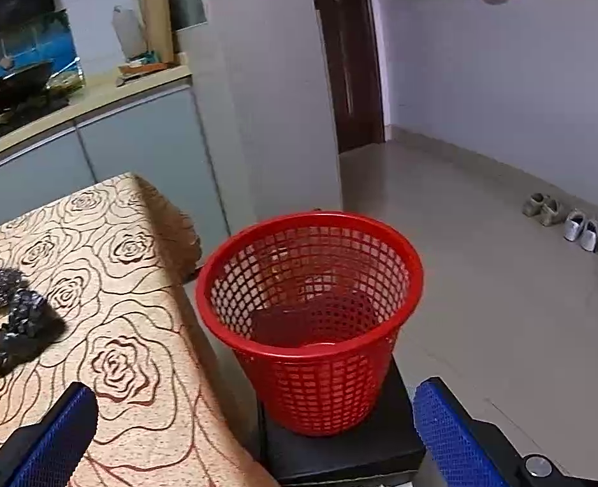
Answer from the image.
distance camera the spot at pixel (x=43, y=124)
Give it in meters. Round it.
0.92 m
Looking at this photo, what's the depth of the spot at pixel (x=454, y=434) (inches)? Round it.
3 in
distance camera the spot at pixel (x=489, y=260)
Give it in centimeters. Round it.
136 cm
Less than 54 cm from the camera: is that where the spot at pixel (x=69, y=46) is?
no
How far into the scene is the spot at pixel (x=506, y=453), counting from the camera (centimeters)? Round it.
7 cm
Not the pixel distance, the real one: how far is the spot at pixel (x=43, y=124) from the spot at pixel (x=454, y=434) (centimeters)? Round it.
121 cm
